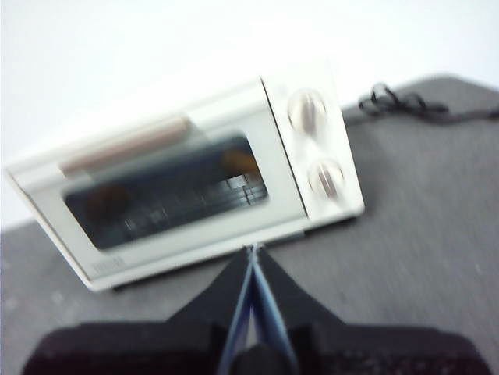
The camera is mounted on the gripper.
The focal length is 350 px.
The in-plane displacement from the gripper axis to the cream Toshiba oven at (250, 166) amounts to 0.5 cm left and 4.4 cm down.
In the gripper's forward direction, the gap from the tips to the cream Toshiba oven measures 24.4 cm.
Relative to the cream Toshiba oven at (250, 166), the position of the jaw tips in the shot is lower.
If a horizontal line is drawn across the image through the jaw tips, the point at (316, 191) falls above it.
